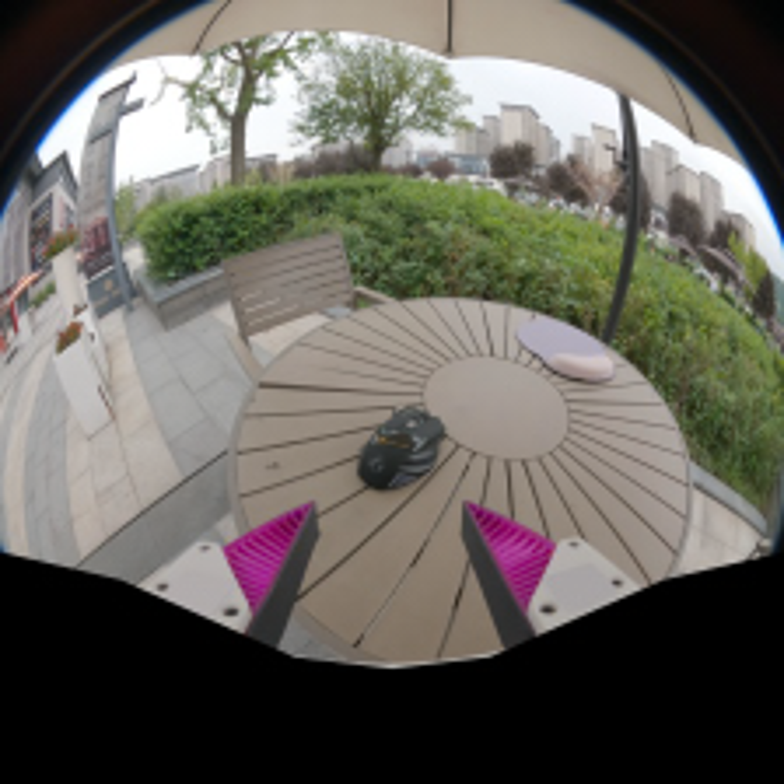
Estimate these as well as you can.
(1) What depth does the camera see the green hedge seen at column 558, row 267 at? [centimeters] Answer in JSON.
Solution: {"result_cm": 151.8}
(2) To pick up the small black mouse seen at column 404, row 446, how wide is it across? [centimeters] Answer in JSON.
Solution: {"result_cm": 7.0}
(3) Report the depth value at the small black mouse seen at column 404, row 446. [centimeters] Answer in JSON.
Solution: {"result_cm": 35.0}
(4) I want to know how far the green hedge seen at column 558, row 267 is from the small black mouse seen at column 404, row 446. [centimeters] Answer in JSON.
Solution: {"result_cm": 171.4}
